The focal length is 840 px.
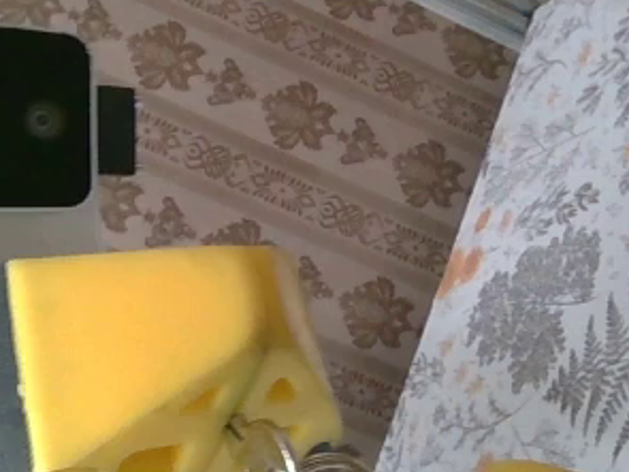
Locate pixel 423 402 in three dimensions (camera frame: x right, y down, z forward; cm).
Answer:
(8.0, 12.3, 63.1)

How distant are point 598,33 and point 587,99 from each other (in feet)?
0.20

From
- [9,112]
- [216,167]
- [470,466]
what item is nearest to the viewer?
[9,112]

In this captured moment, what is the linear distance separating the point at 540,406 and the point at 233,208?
0.37 m

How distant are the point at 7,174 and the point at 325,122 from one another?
0.61 m

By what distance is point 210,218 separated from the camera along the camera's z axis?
752mm

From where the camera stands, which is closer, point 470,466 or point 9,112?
point 9,112

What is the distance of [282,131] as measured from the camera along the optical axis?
0.77m

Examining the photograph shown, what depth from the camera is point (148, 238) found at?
2.423ft

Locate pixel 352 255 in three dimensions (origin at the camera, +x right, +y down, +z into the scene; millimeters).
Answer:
(35, 17, 778)

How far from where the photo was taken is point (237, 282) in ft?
0.37

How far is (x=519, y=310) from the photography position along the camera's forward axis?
0.54 metres

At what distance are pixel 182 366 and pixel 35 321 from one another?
2.4 cm

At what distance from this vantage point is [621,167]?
488mm

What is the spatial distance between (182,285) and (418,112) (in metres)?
0.71

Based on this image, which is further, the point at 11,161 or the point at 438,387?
the point at 438,387

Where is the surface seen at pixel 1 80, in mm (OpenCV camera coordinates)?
(-71, -35, 183)

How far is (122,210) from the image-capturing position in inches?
28.95

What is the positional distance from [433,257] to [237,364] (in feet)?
2.28

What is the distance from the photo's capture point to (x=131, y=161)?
208 mm

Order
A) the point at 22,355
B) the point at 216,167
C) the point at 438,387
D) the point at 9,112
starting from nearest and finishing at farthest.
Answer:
1. the point at 22,355
2. the point at 9,112
3. the point at 438,387
4. the point at 216,167

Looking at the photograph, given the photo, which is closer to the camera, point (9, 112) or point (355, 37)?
point (9, 112)

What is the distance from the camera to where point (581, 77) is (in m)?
0.59
